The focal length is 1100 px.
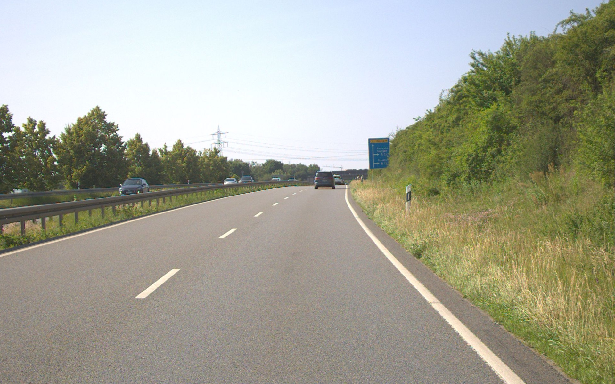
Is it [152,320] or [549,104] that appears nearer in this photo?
[152,320]

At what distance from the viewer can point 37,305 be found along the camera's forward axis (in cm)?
1270

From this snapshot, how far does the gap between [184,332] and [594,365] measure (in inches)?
159

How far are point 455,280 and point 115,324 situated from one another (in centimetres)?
587

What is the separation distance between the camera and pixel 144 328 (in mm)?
10806

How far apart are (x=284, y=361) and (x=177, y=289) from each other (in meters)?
5.58

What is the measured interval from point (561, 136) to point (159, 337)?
71.2 feet

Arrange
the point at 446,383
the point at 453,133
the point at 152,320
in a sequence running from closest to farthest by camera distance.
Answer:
the point at 446,383 → the point at 152,320 → the point at 453,133

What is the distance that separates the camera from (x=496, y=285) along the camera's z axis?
1316 cm

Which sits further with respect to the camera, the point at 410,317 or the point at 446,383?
the point at 410,317

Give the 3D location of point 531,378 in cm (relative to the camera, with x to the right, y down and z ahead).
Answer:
(169, 142, 824)

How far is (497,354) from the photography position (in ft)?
30.7

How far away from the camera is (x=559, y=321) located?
1019 cm

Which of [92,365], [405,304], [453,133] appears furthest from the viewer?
[453,133]

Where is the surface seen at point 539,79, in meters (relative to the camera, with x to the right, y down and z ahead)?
(7.54, -3.49, 35.38)

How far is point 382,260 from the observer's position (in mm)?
19088

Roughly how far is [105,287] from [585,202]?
12.3m

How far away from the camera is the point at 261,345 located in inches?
386

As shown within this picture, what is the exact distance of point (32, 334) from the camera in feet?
34.2

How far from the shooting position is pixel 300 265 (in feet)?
59.7

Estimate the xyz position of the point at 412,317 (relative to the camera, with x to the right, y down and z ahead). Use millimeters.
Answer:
(1145, 1379, 11728)

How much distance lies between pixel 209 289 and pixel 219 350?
195 inches

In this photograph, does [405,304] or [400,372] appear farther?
[405,304]
